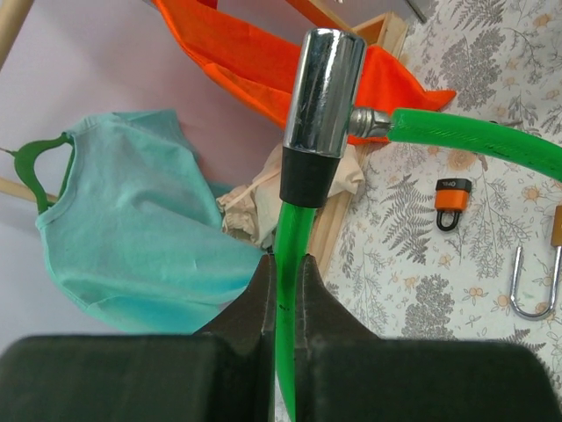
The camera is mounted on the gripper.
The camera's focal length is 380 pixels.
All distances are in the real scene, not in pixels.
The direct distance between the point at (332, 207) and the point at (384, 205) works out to 3.7 inches.
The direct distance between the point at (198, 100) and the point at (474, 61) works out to 22.8 inches.
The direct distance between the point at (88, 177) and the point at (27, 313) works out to 9.2 inches.
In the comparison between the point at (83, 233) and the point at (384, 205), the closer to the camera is the point at (83, 233).
